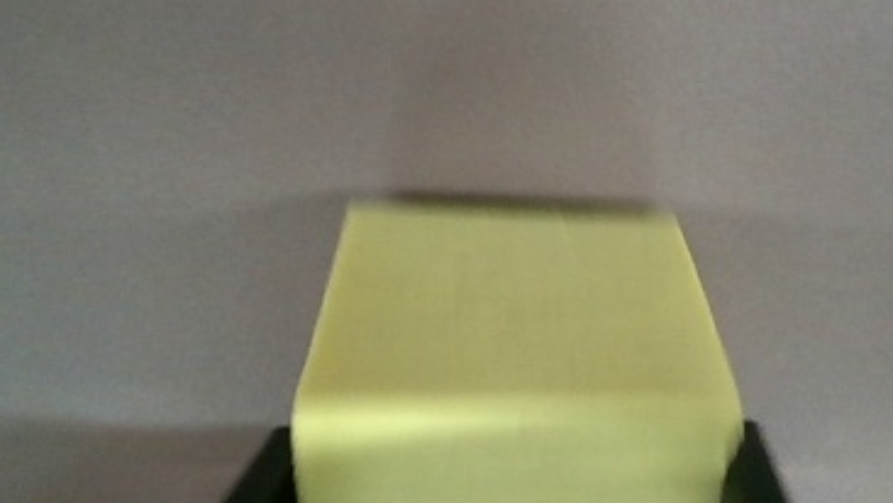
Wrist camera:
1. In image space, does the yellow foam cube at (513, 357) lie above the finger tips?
yes
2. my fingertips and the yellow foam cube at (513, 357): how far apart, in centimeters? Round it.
3 cm
